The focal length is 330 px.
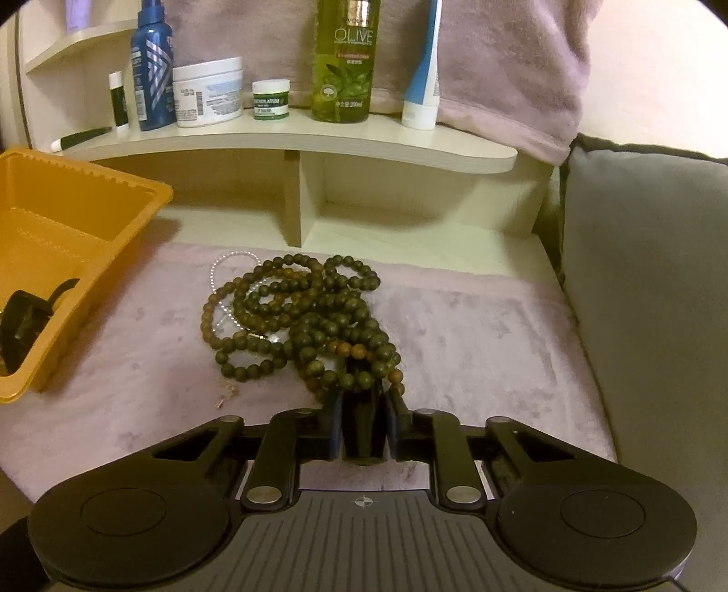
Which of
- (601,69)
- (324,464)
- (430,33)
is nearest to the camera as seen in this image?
(324,464)

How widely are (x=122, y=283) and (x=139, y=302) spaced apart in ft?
0.118

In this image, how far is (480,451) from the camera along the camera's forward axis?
0.265 ft

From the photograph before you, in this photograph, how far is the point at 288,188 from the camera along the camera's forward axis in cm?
24.6

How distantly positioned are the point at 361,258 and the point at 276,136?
119mm

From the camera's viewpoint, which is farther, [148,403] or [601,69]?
[601,69]

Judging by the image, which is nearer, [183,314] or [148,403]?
[148,403]

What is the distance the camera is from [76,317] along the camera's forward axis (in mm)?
176

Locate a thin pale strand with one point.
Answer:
[219,273]

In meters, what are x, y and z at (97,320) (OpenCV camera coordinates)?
(-0.199, 0.005, 0.199)

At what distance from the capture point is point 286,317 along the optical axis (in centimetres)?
20.0

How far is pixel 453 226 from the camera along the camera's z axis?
331 millimetres

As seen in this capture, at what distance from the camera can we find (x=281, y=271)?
0.236m

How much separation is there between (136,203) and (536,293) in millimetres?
350

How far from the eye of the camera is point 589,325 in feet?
0.689

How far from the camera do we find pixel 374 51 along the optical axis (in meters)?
0.201

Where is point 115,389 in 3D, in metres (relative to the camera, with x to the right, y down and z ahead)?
(-0.151, 0.046, 0.164)

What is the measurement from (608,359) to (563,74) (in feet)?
0.760
